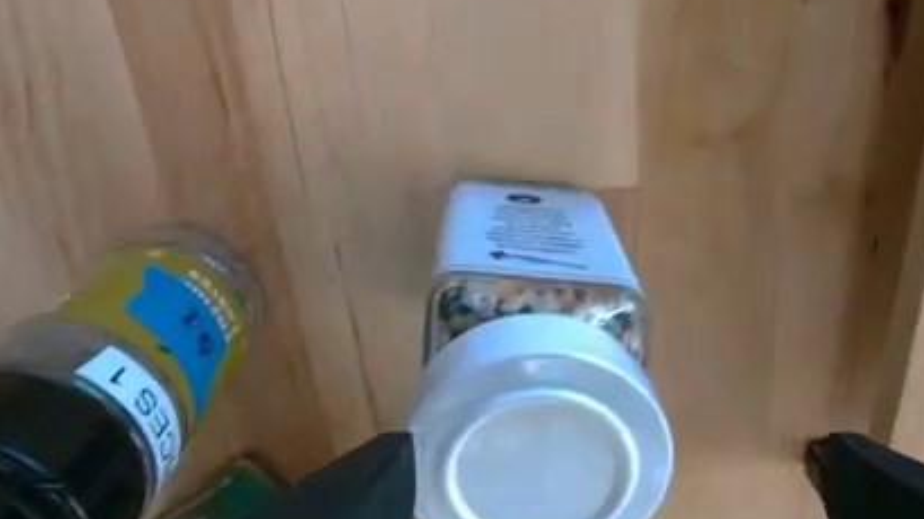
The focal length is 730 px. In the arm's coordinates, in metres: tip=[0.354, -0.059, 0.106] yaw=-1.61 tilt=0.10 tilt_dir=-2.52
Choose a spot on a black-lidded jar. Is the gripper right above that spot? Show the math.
Black-lidded jar: pixel (21, 459)
Going straight down, the gripper lands at: (615, 433)
Offset right in the picture ~ -0.100 m
Offset up in the picture ~ -0.008 m
Picture right, in the arm's axes = (cos(yaw), sin(yaw)) = (cos(-1.61), sin(-1.61)) = (-0.039, -0.999)
Picture up, in the arm's axes = (-sin(yaw), cos(yaw)) = (0.999, -0.039)
Move = offset right * picture right + offset up * picture up = -0.100 * (-0.039, -0.999) + (-0.008) * (0.999, -0.039) = (-0.004, 0.100) m
Goal = tip + move = (0.354, -0.059) + (-0.004, 0.100) = (0.350, 0.041) m
Length of the move = sqrt((-0.004)**2 + 0.100**2) = 0.100 m
Lined up (within 0.02 m)? 0.100 >= 0.02, so no
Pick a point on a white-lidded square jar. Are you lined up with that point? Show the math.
White-lidded square jar: pixel (541, 452)
Going straight down, the gripper lands at: (615, 433)
Offset right in the picture ~ -0.012 m
Offset up in the picture ~ -0.003 m
Picture right, in the arm's axes = (cos(yaw), sin(yaw)) = (cos(-1.61), sin(-1.61)) = (-0.039, -0.999)
Picture up, in the arm's axes = (-sin(yaw), cos(yaw)) = (0.999, -0.039)
Move = offset right * picture right + offset up * picture up = -0.012 * (-0.039, -0.999) + (-0.003) * (0.999, -0.039) = (-0.003, 0.012) m
Goal = tip + move = (0.354, -0.059) + (-0.003, 0.012) = (0.351, -0.047) m
Length of the move = sqrt((-0.003)**2 + 0.012**2) = 0.012 m
Lined up (within 0.02 m)? 0.012 < 0.02, so yes
